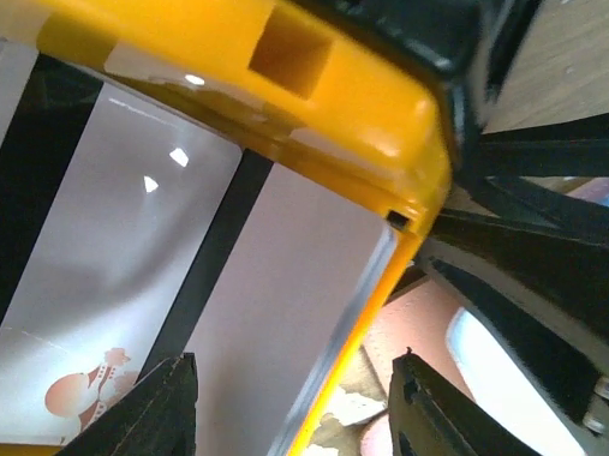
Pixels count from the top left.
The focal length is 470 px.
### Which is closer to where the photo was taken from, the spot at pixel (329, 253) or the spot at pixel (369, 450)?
That's the spot at pixel (329, 253).

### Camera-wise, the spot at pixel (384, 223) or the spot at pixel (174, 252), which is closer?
The spot at pixel (384, 223) is in front.

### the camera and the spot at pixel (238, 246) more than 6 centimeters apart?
Yes

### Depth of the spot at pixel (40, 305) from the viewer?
The spot at pixel (40, 305) sits about 10.4 centimeters away.

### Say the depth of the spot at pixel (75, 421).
The camera is 11.7 centimeters from the spot at pixel (75, 421).

